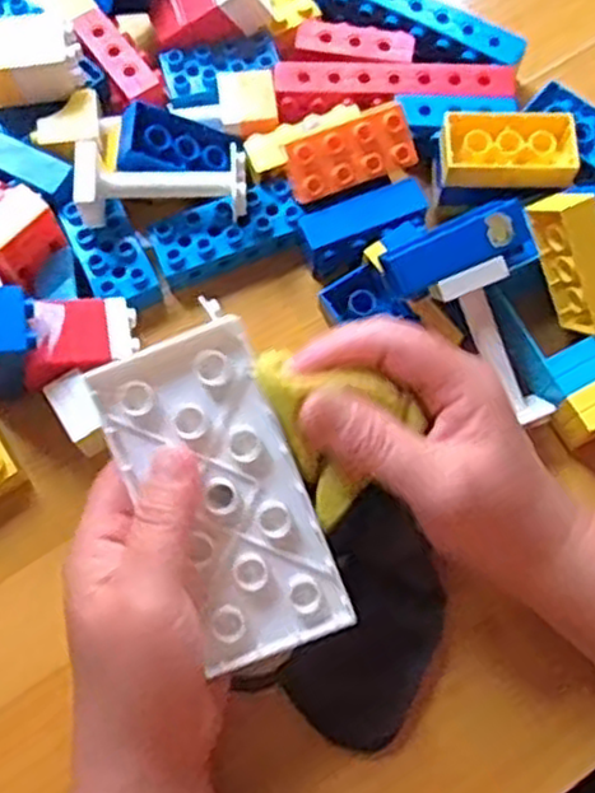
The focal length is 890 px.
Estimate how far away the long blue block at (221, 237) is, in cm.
46.1
